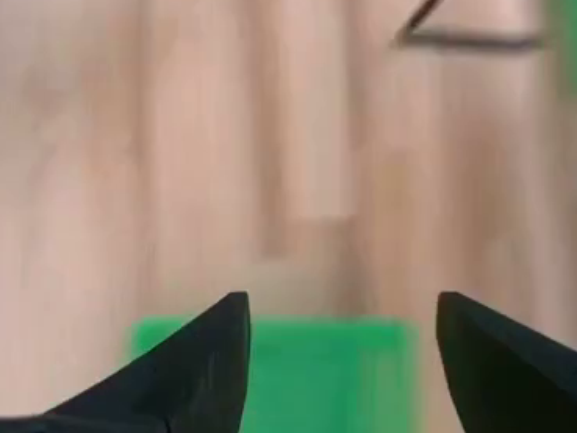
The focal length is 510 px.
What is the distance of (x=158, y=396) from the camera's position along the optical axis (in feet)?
0.203

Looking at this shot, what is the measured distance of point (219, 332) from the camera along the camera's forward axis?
0.082m

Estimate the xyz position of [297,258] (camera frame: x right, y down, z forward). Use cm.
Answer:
(0.6, 2.7, 32.7)

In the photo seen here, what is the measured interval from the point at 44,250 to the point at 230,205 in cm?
11.2

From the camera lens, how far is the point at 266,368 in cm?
31.3

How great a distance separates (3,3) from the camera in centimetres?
32.0

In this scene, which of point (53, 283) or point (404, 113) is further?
point (404, 113)

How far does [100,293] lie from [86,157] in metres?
0.084

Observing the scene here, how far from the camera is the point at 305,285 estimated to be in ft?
1.067

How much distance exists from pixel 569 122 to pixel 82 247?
36.0 cm

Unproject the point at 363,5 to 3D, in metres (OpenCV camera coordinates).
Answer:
(0.055, -0.153, 0.366)

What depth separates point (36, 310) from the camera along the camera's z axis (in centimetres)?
29.3

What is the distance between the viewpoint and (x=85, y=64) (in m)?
0.323

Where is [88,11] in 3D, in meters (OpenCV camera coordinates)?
(-0.128, -0.131, 0.329)

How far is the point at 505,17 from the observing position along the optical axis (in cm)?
38.6

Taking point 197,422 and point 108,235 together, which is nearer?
point 197,422

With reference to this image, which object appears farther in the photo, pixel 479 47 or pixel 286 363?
pixel 479 47

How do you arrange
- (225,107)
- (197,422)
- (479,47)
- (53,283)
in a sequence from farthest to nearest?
1. (479,47)
2. (225,107)
3. (53,283)
4. (197,422)

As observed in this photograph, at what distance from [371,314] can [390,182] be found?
0.299 feet

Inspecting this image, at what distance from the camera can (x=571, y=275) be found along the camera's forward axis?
14.31 inches

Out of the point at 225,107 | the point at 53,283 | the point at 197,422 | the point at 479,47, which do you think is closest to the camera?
the point at 197,422

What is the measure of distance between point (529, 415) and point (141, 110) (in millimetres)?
300

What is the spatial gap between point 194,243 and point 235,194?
0.132 ft
